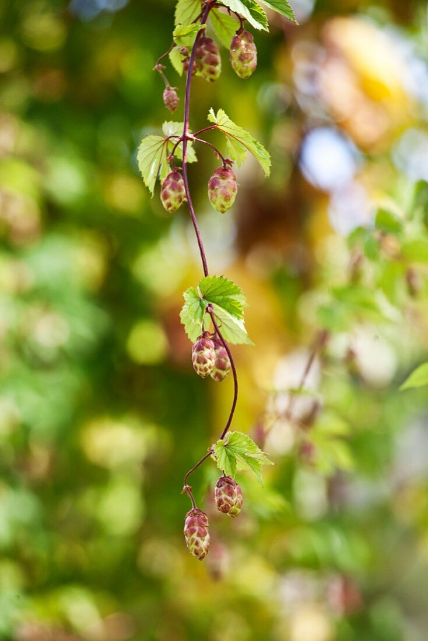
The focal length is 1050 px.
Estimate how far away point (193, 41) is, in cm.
67.4
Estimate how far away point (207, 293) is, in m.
0.667
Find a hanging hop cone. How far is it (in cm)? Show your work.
Location: (197, 533)
Opposite edges: (193, 507), (199, 560)
Size in pixels = √((199 - 193)² + (560 - 507)²) = 53 px
Real size ≈ 3.2 cm
Depth = focal length × real size / size in pixels = 1050 × 3.2 / 53 = 63.4 cm
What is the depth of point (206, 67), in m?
0.684
